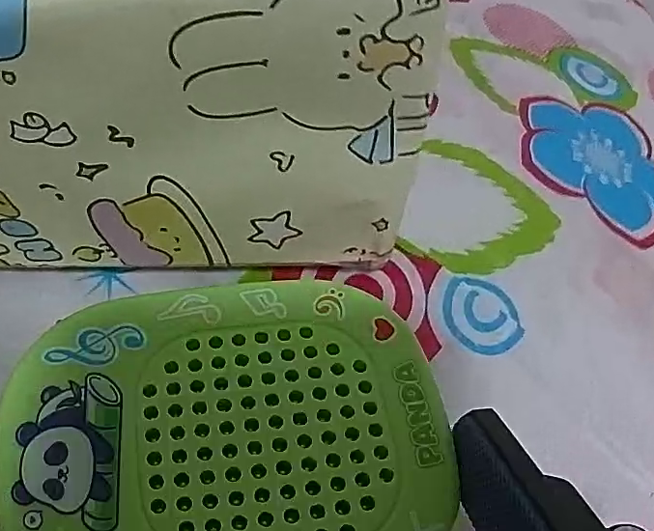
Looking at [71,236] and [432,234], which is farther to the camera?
[432,234]

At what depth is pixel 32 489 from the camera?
9.4 cm

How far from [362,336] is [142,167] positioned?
6.3cm

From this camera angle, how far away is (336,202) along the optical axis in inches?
5.80

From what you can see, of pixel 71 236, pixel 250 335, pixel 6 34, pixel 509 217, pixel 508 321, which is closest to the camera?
pixel 6 34

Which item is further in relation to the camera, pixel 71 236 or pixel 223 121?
pixel 71 236

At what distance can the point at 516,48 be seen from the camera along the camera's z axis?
10.68 inches

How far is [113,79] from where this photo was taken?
0.359ft

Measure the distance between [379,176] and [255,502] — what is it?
81 mm

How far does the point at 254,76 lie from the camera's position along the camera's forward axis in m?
0.115

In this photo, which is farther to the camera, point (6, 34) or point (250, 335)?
point (250, 335)

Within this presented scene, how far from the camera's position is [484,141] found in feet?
0.729

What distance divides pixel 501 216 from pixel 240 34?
0.403ft

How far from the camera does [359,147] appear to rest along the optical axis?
13.6cm

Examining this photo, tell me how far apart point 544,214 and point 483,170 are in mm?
28

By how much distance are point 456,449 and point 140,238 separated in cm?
9.5

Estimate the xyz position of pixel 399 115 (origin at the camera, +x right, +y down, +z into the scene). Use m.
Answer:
(0.017, -0.033, 0.131)

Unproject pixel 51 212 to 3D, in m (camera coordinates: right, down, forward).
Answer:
(-0.069, -0.013, 0.139)

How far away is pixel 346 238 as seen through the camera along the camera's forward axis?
160mm

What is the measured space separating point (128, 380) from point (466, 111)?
0.580ft

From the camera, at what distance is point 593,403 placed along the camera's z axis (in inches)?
6.22

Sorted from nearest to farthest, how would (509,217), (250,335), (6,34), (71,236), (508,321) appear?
(6,34) < (250,335) < (71,236) < (508,321) < (509,217)

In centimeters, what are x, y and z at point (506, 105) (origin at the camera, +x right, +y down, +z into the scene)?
(7.8, -6.6, 23.9)
